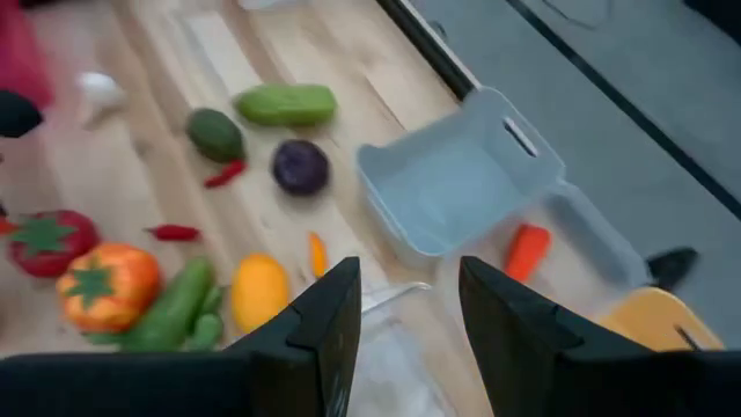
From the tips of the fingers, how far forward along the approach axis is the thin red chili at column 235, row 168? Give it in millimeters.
331 millimeters
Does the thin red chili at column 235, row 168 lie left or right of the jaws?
Left
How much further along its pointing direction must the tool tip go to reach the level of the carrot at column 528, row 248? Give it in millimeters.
266 millimeters
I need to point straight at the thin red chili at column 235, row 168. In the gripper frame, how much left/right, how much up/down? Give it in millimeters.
177 millimeters left and 53 millimeters down
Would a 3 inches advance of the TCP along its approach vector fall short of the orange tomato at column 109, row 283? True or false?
True
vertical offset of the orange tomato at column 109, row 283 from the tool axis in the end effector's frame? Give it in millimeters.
118 millimeters down
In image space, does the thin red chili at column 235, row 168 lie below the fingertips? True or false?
False
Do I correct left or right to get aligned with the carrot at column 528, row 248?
Right
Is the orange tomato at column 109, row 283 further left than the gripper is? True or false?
True
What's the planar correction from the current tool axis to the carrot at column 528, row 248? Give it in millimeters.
150 millimeters right and 124 millimeters down
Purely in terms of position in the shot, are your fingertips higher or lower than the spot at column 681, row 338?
Higher
